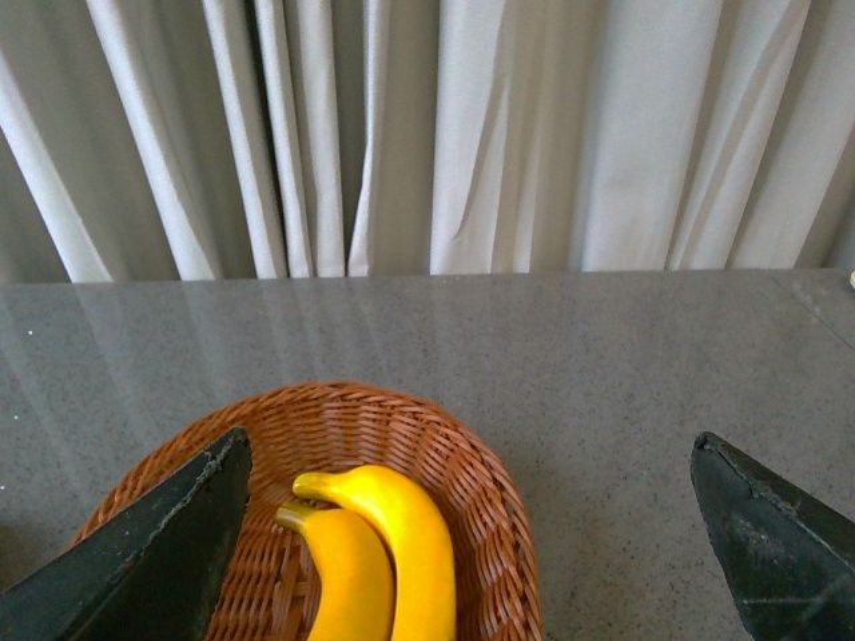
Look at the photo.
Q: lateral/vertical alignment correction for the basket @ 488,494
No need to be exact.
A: Right by 1 inch, down by 6 inches.
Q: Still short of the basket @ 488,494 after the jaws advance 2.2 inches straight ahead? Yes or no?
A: Yes.
